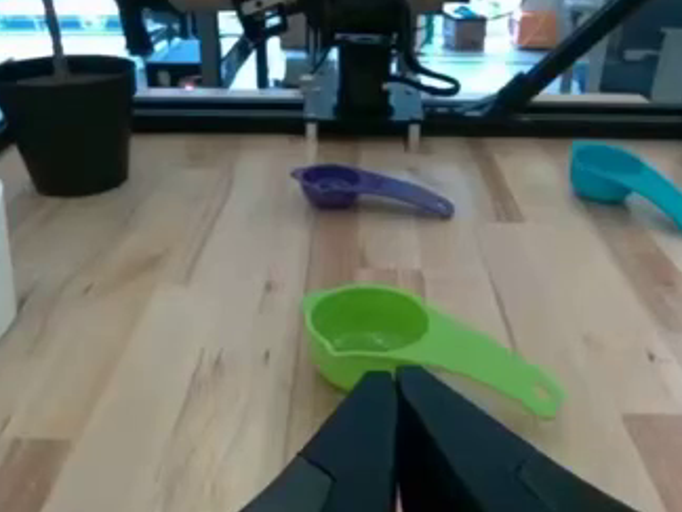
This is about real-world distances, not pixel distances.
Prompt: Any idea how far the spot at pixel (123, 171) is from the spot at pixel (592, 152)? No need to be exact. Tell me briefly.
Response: Just about 42 cm.

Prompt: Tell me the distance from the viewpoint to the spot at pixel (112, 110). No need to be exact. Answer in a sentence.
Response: The spot at pixel (112, 110) sits about 57 cm away.

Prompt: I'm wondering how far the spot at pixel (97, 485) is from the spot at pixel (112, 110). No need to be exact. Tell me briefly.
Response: Close to 36 cm.

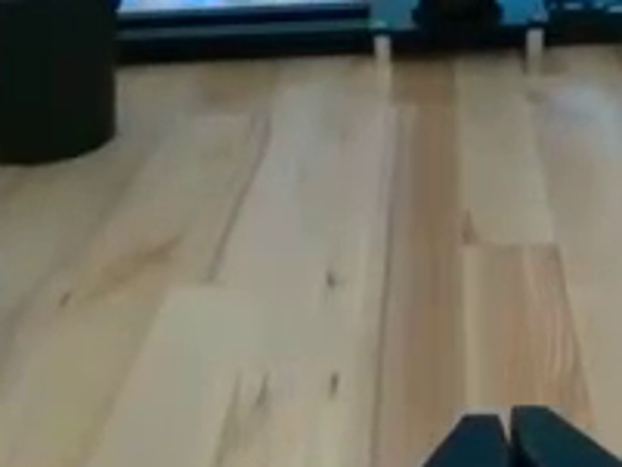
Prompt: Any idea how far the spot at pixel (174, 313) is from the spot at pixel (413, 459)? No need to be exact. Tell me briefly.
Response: Just about 15 cm.

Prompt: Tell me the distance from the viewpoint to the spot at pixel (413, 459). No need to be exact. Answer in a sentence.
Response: The spot at pixel (413, 459) sits about 35 cm away.

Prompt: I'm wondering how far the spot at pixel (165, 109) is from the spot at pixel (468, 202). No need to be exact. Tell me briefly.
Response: Close to 25 cm.

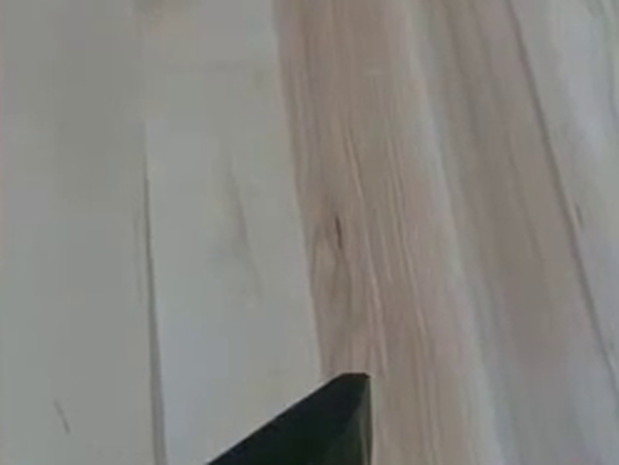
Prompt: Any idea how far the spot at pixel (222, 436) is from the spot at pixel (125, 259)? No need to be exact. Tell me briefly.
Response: Just about 6 cm.

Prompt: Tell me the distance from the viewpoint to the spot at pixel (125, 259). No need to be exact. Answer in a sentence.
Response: The spot at pixel (125, 259) sits about 24 cm away.

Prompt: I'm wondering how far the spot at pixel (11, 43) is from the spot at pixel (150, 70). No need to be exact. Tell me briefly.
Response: Close to 5 cm.

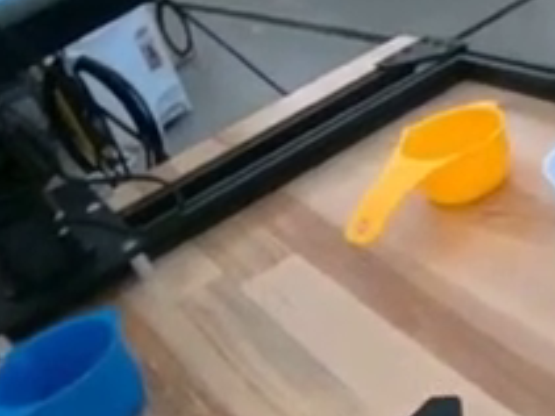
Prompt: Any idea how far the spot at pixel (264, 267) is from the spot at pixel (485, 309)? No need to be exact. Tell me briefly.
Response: Just about 19 cm.

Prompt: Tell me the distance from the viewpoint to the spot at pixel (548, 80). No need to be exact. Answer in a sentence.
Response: The spot at pixel (548, 80) sits about 63 cm away.

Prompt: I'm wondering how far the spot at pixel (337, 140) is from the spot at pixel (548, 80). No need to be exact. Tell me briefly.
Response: Close to 18 cm.

